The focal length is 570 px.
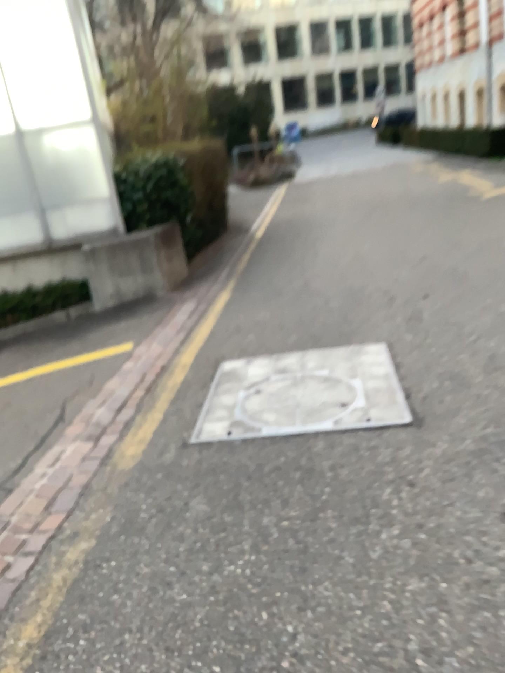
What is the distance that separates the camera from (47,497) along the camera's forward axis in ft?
8.37

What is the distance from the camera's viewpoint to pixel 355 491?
7.32 feet

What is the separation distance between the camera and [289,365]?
11.6ft

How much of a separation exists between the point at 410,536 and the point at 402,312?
2452mm

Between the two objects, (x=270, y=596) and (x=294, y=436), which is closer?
(x=270, y=596)

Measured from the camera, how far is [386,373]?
3203 mm

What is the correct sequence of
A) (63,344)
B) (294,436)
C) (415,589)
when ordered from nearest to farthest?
(415,589) → (294,436) → (63,344)

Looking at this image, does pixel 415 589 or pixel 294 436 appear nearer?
pixel 415 589

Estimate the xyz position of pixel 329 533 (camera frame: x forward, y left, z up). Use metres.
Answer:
(2.03, -0.28, -0.73)

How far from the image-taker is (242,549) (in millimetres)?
2025

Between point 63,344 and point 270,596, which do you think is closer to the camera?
point 270,596

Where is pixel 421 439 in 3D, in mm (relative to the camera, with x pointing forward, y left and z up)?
(2516, -751, -487)

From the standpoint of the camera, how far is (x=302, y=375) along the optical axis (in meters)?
3.35

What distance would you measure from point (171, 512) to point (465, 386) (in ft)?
5.29

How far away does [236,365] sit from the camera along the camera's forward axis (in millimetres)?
3672

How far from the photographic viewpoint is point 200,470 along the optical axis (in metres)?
2.57

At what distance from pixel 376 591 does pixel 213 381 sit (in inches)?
75.3

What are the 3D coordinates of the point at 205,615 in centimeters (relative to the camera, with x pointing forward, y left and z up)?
(178, 14, -89)

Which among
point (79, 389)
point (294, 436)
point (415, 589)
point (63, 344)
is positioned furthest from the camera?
point (63, 344)

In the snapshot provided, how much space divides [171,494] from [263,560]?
0.61 m

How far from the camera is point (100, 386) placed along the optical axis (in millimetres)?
3662

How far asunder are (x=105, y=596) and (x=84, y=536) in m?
0.38

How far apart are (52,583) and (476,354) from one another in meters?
2.46
